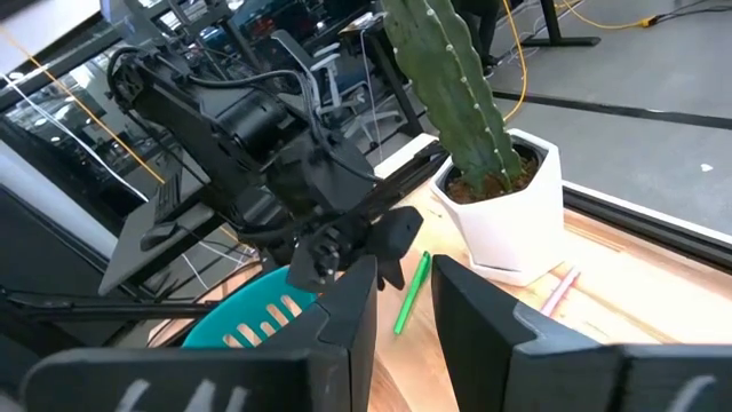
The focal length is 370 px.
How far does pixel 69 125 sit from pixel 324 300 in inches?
150.73

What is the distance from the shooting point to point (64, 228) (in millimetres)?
2825

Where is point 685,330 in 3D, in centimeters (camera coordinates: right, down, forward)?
(28.1, 11.2, 33.0)

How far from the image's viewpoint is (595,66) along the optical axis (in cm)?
242.7

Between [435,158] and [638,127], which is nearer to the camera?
[435,158]

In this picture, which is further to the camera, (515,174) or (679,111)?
(679,111)

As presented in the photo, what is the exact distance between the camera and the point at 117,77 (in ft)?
1.536

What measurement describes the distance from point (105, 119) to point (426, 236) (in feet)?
11.275

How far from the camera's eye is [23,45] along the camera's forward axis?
267.6cm

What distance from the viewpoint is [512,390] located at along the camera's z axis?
0.194 ft

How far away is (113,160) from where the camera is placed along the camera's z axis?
3.157 metres

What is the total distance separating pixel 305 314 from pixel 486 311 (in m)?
0.034

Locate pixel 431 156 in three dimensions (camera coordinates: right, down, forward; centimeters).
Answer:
(12.0, -10.1, 76.3)

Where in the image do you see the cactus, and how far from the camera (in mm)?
(452, 80), 334 mm

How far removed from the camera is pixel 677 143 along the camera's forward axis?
63.34 inches

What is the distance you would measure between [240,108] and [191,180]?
80.9cm

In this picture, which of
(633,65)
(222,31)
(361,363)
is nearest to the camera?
(361,363)

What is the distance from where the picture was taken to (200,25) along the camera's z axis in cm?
116.4
